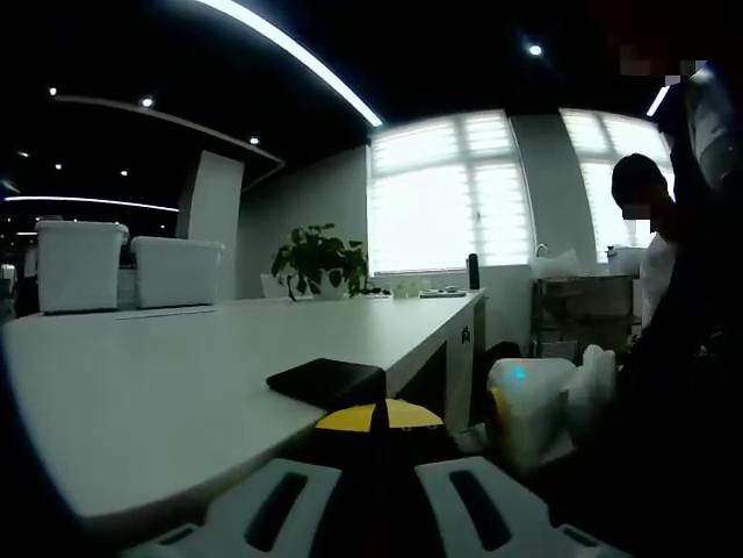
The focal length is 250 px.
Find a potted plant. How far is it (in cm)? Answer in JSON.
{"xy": [316, 258], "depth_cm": 96.6}
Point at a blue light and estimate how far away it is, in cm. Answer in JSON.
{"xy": [519, 374], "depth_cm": 10.5}
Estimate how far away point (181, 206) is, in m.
2.40
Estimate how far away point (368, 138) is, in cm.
274.0
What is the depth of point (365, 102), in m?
1.93
